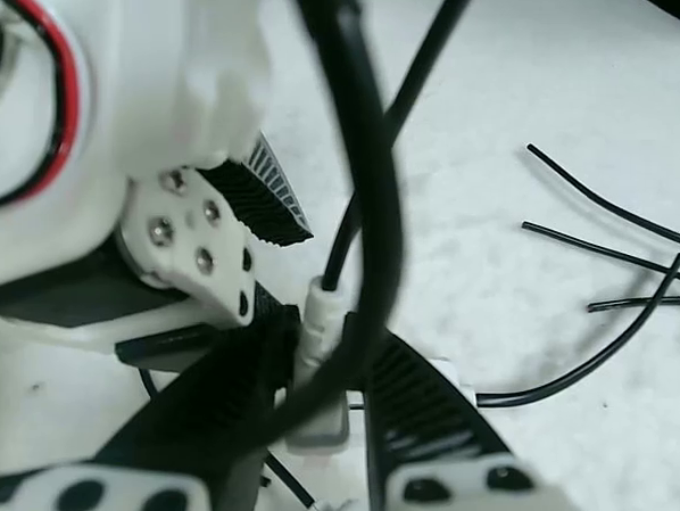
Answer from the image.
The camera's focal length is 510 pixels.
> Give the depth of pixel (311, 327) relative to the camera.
12.0 cm
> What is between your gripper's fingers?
A white connector on a black cable.
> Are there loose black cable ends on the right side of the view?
Yes, there are.
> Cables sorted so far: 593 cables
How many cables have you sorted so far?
I have sorted 593 cables so far.
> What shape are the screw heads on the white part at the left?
Round.
